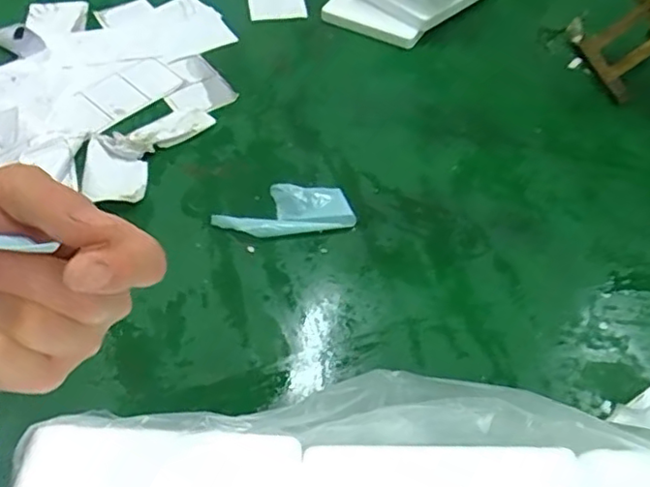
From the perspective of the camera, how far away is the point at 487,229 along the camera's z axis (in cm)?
123.3

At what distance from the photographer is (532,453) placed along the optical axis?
0.58 meters

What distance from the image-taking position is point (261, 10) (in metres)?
1.68

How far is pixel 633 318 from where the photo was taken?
3.594ft

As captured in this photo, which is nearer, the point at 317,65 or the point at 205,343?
the point at 205,343

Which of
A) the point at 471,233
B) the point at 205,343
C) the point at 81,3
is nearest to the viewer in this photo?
the point at 205,343

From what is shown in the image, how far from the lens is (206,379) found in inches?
38.90

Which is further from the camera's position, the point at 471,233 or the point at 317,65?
the point at 317,65

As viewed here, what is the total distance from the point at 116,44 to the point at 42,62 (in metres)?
0.17

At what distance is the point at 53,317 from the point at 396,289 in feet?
3.01

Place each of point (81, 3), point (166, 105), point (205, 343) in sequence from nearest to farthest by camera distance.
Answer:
point (205, 343), point (166, 105), point (81, 3)

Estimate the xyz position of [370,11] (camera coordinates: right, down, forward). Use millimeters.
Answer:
(113, -578, 1581)

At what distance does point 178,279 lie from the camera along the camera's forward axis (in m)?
1.10

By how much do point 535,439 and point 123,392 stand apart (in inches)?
24.93

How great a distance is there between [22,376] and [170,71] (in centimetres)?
129.4

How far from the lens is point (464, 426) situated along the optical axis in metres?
0.65

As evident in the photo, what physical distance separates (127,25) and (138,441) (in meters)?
1.24

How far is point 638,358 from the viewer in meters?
1.03

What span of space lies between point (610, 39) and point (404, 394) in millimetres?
1204

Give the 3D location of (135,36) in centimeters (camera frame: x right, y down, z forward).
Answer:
(-45.4, -49.4, 150.8)

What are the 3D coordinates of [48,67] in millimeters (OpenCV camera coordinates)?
(-628, -400, 1433)

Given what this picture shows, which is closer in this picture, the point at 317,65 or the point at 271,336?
the point at 271,336

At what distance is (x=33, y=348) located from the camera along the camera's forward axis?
0.23 metres
